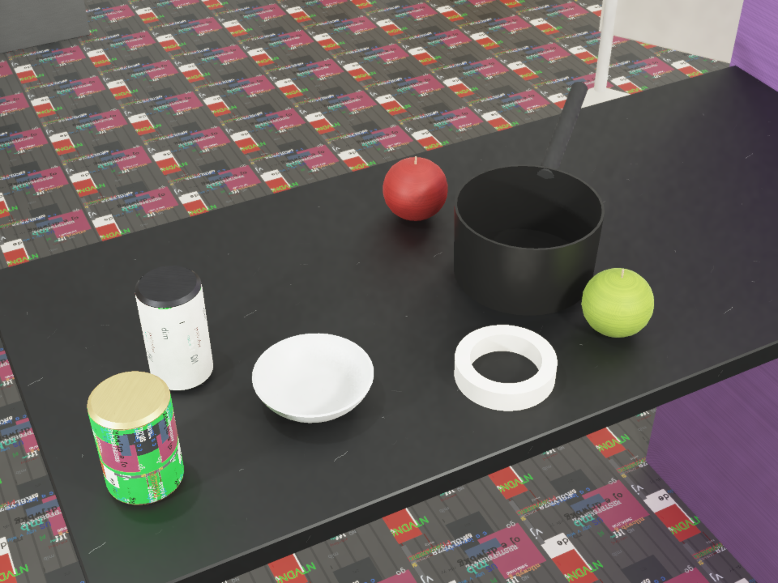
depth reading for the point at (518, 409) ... 1.13m.
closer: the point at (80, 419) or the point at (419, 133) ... The point at (80, 419).
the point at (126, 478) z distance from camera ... 1.00m.
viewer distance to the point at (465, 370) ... 1.14m.
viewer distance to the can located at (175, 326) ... 1.09m.
